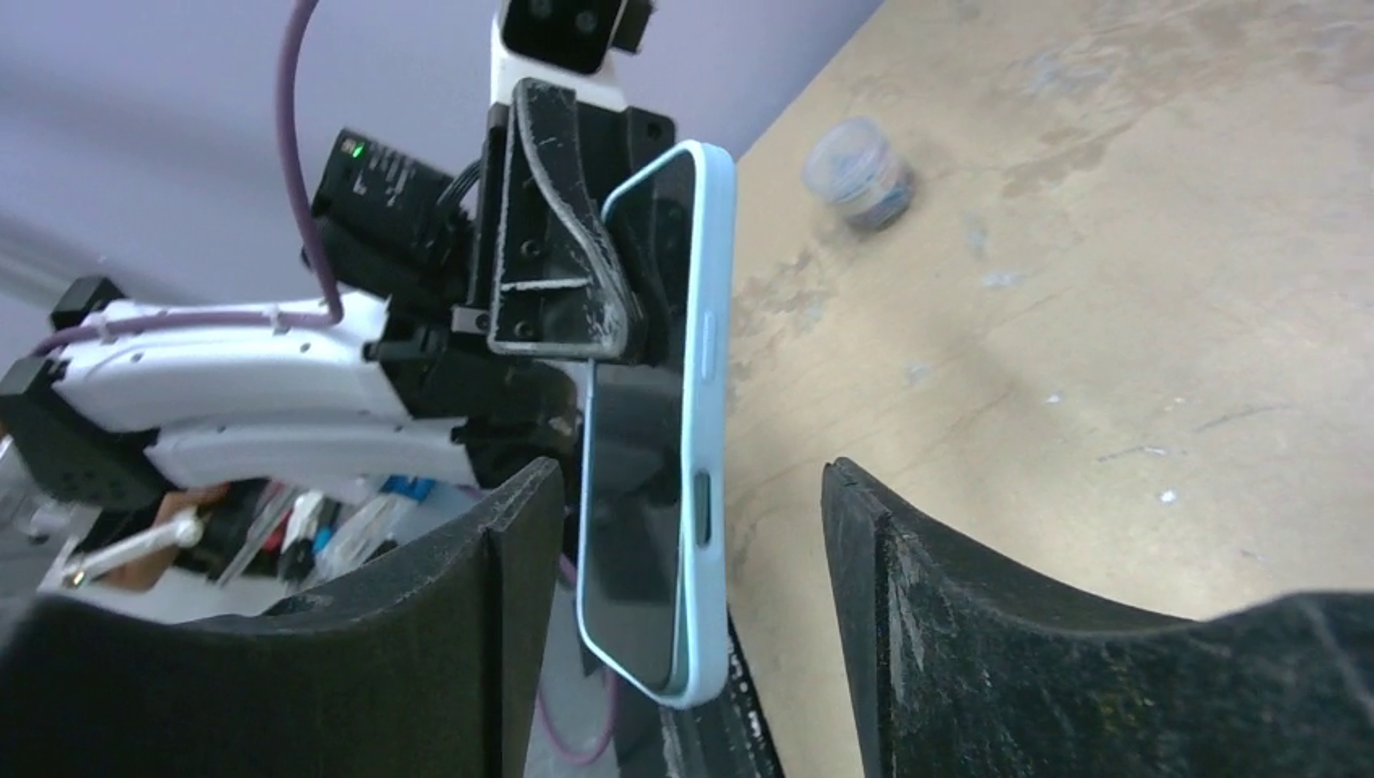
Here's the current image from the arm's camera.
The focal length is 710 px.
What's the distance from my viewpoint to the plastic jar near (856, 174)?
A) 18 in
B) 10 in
A
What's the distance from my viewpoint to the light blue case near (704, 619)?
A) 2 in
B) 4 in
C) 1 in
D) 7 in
D
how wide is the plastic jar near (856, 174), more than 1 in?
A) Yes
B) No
A
